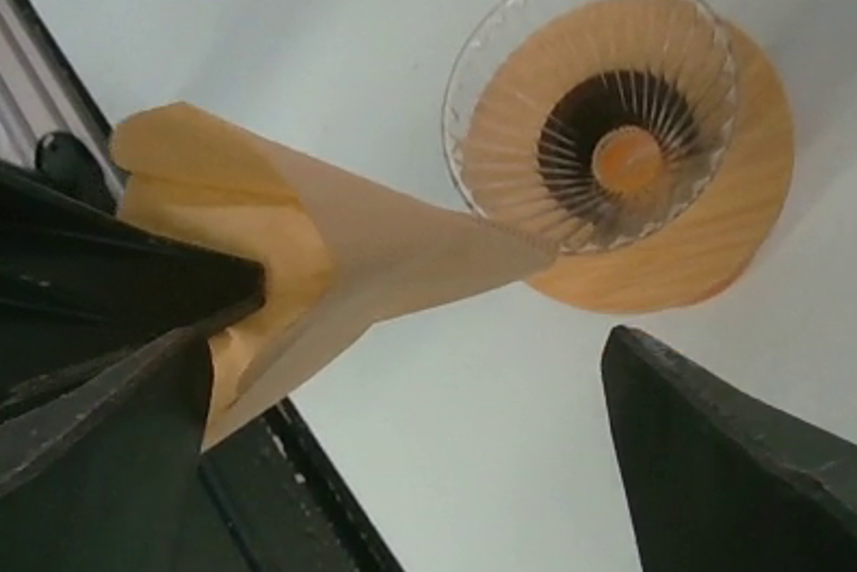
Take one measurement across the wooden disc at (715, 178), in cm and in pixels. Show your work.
True span ≈ 9.7 cm
Edges: (608, 311), (785, 92)
Apparent span = √((785 − 608)² + (311 − 92)²) = 282 px
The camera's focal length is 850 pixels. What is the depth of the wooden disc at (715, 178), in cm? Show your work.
Distance = focal length × true span / apparent span = 850 × 9.7 / 282 = 29.2 cm
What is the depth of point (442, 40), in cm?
52.0
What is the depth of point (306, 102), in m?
0.557
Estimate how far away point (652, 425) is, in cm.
12.4
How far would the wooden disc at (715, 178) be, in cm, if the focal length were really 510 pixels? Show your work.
Distance = focal length × true span / apparent span = 510 × 9.7 / 282 = 17.5 cm
